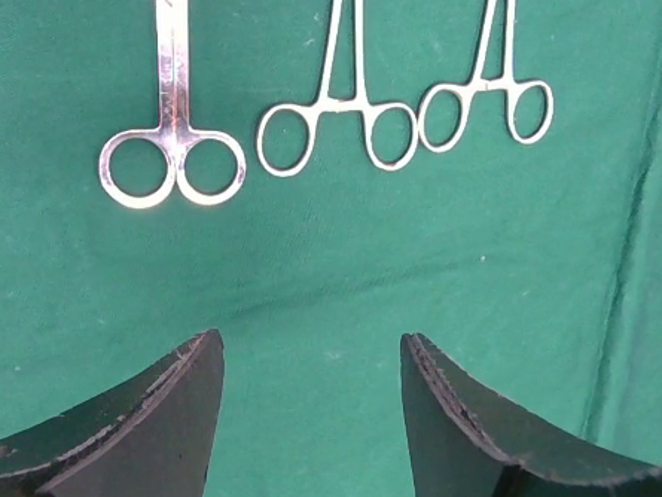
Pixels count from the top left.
the point at column 604, row 232 observed depth:
0.315 m
larger camera distance the point at column 185, row 472 or the point at column 295, row 381:
the point at column 295, row 381
the point at column 161, row 287 z-depth:
0.235 m
Distance (the point at column 295, row 381, the point at column 560, row 17):
0.202 m
the point at column 524, row 58 depth estimate:
0.258 m
the point at column 604, row 232 / the point at column 524, row 58 distance:
0.113 m
